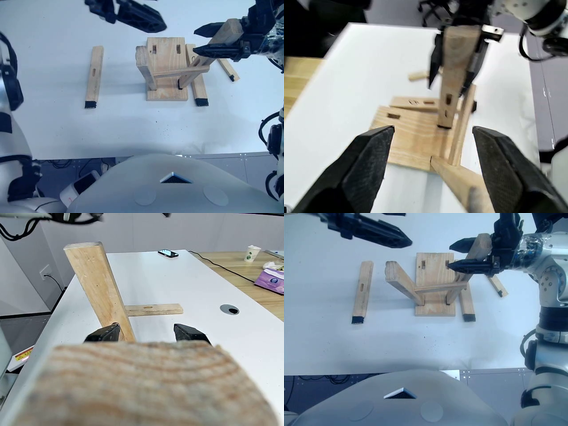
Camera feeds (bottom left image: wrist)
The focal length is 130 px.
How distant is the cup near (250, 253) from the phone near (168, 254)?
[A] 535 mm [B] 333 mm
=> [A] 535 mm
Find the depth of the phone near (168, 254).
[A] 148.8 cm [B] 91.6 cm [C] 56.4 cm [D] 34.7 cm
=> [B] 91.6 cm
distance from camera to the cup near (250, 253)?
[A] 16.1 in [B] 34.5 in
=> [B] 34.5 in
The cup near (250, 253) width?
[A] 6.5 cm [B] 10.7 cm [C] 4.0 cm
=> [A] 6.5 cm
